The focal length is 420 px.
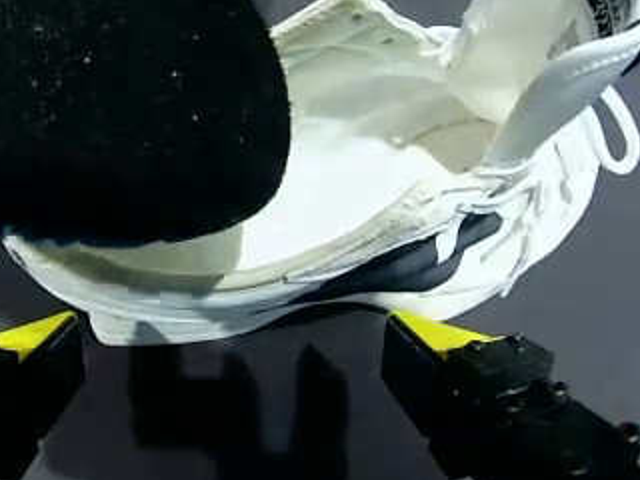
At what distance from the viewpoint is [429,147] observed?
21.6 cm

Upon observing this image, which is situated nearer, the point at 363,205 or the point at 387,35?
the point at 387,35

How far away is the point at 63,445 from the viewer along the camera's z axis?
157mm

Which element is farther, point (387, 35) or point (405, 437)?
point (405, 437)

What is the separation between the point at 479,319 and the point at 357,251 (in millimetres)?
137

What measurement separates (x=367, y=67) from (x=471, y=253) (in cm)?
8.5

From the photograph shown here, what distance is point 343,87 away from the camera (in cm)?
15.5

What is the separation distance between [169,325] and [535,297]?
0.646 feet

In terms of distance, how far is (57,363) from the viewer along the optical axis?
3.36 inches

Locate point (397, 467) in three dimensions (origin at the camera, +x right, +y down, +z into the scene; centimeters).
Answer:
(4.2, 11.2, 18.5)

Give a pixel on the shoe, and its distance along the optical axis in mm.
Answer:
(385, 169), 213 mm

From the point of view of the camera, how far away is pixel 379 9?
110 mm

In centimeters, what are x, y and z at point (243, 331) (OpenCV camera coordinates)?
(-3.3, 4.2, 18.7)

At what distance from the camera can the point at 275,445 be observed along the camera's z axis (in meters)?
0.179

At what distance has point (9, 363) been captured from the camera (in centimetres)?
6.2

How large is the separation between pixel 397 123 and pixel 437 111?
20 mm

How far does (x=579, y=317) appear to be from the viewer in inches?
8.93

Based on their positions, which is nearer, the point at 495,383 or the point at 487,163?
the point at 495,383
